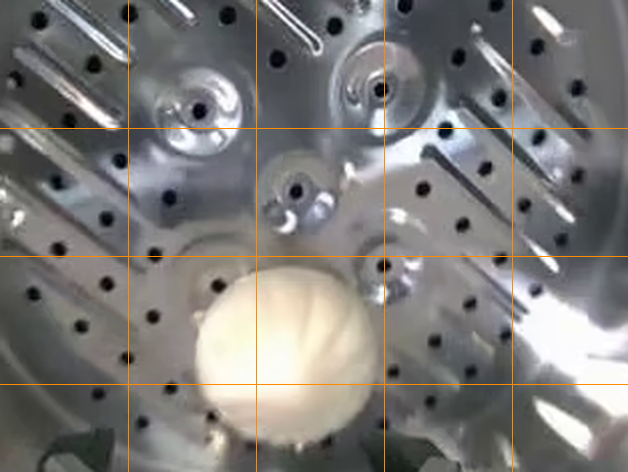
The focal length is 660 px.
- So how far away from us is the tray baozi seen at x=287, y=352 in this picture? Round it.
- Seen from the camera, the tray baozi seen at x=287, y=352 lies at a depth of 25 cm.
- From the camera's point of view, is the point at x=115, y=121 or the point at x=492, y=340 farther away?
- Measured from the camera, the farther of the point at x=492, y=340 and the point at x=115, y=121 is the point at x=492, y=340.
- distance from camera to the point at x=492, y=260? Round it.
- The estimated depth of the point at x=492, y=260 from the camera is 30 cm.
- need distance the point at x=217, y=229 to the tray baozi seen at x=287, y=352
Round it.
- Measured point to point, the point at x=217, y=229 and the tray baozi seen at x=287, y=352 are 6 cm apart.
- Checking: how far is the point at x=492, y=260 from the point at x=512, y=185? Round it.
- The straight-line distance between the point at x=492, y=260 and the point at x=512, y=185 is 3 cm.
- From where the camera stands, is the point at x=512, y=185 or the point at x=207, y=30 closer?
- When the point at x=512, y=185 and the point at x=207, y=30 are compared by distance to the camera, the closer is the point at x=207, y=30.
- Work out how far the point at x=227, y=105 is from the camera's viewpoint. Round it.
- The camera's distance to the point at x=227, y=105 comes out to 26 cm.
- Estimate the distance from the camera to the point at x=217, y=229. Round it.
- The point at x=217, y=229 is at a depth of 27 cm.
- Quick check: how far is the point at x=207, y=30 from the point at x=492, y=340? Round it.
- The straight-line distance between the point at x=207, y=30 and the point at x=492, y=340 is 18 cm.
